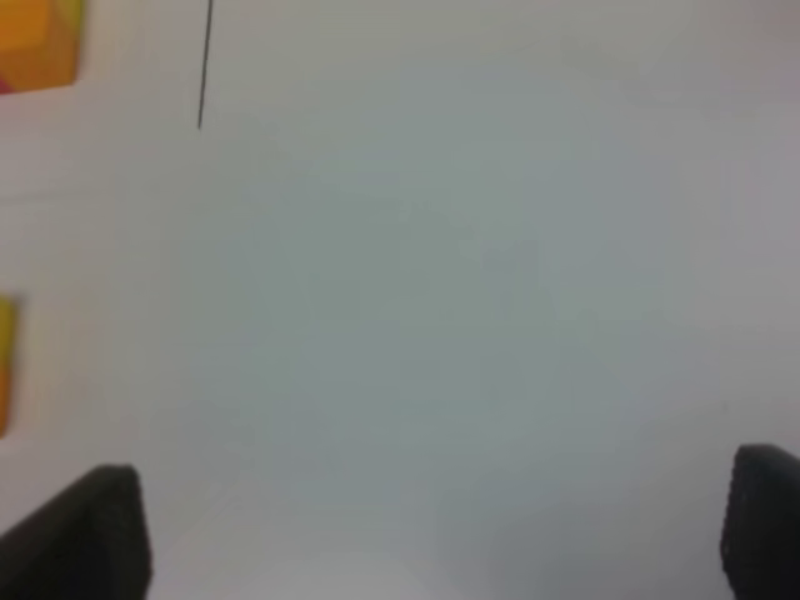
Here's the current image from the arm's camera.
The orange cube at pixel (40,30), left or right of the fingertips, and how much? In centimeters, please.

Left 20.5 centimeters

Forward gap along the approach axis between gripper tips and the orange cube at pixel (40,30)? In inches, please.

15.3 inches

